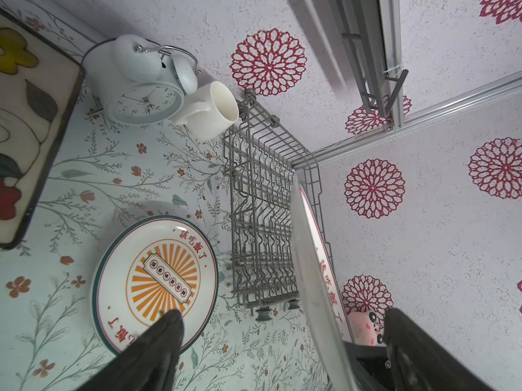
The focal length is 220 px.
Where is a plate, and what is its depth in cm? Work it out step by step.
Pixel: (157, 270)
Edges: (93, 284), (217, 282)
Apparent span = sqrt((217 - 93)**2 + (284 - 282)**2) = 124 px
Physical span ~ 16.8 cm
Depth = focal length * physical span / apparent span = 220 * 16.8 / 124 = 29.8 cm
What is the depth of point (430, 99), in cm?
65.1
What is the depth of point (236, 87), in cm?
51.3
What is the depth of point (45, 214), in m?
0.236
